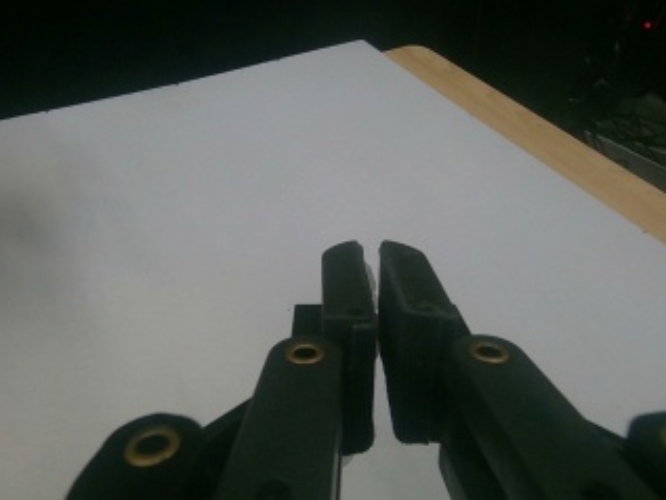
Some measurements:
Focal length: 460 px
Point x=612, y=122 lies at roughly 188.2 centimeters from the camera.
The distance between the lens and point x=362, y=236 is 35.5 centimeters.
The real-world distance between point x=125, y=177 and point x=204, y=272 is approximately 13.0 centimeters.
